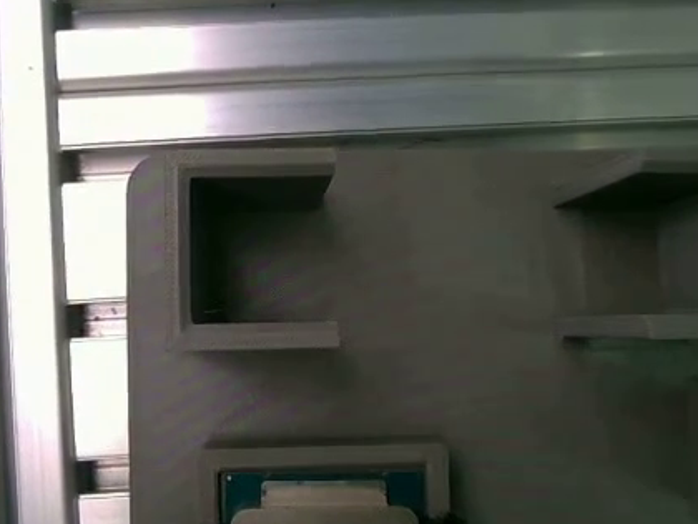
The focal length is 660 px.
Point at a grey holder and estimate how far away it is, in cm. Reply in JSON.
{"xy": [685, 245], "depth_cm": 15.6}
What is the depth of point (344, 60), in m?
0.174
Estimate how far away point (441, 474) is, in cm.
15.2
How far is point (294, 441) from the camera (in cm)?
16.4
